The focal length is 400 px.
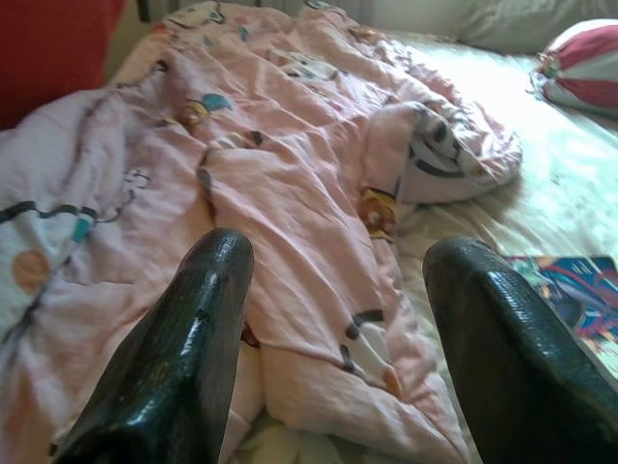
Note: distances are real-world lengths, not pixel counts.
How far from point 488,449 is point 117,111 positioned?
58.7cm

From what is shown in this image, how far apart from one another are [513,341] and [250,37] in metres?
1.09

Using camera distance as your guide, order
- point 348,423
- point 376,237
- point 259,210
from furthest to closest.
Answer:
point 376,237, point 259,210, point 348,423

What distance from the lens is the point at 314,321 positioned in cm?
28.1

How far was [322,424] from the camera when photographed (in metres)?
0.26

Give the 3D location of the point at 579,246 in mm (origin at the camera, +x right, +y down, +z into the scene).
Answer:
(346, 19, 487)

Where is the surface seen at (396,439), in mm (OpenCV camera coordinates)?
(60, 142, 262)

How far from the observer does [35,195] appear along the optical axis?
0.33m

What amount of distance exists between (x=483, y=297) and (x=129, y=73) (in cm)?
87.8

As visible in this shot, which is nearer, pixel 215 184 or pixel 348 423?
pixel 348 423

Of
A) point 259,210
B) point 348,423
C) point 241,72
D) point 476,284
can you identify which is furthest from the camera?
point 241,72

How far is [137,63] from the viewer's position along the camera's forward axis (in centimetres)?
83.6

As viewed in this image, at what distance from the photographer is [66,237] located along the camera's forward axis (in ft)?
1.09

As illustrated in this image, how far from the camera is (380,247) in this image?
1.191ft

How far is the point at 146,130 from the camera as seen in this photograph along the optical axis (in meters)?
0.53

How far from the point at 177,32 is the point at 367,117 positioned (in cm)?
79.3

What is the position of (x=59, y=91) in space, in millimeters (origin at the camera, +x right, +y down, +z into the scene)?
(-326, -183, 506)

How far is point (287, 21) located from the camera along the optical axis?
1.12m

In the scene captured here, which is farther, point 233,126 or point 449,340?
point 233,126

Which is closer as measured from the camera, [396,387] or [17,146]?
[396,387]

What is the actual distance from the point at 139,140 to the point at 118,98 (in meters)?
0.12

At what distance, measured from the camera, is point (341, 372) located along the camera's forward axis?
269mm

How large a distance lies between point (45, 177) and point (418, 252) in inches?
14.88
